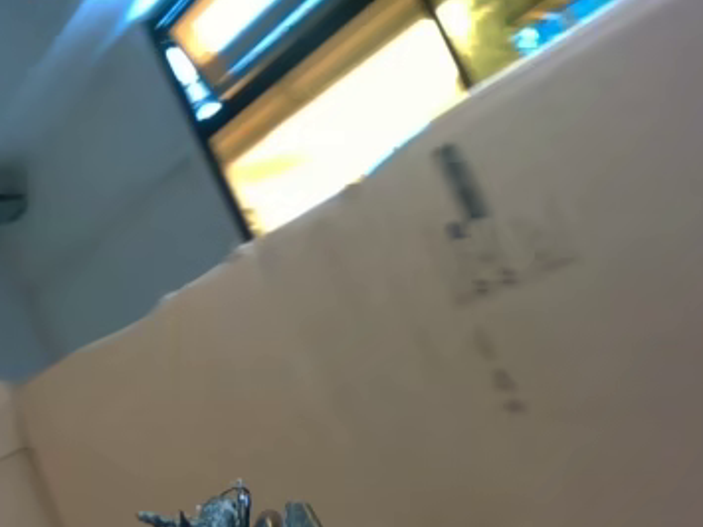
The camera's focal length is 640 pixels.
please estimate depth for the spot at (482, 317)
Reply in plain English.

In this image, the depth of the spot at (482, 317) is roughly 56.3 centimetres.

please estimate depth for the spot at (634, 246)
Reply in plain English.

In this image, the depth of the spot at (634, 246) is roughly 48.7 centimetres.

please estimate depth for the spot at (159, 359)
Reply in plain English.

In this image, the depth of the spot at (159, 359) is roughly 84.6 centimetres.

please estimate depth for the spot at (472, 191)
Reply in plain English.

In this image, the depth of the spot at (472, 191) is roughly 55.2 centimetres.

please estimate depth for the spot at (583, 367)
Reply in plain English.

In this image, the depth of the spot at (583, 367) is roughly 51.8 centimetres.

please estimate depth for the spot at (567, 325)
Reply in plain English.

In this image, the depth of the spot at (567, 325) is roughly 52.1 centimetres.

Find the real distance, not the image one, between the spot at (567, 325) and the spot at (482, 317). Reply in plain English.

The 3D distance between the spot at (567, 325) and the spot at (482, 317) comes to 7.0 centimetres.

